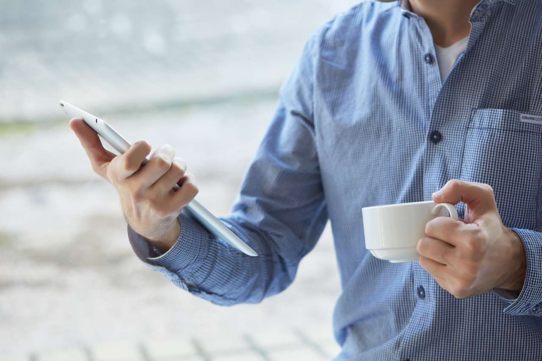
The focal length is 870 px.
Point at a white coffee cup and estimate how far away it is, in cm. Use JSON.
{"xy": [400, 227], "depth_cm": 80.4}
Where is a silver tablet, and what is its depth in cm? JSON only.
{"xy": [190, 208], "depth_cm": 90.4}
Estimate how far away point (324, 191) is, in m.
1.085
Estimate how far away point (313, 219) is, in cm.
110.8
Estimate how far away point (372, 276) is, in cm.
101.9
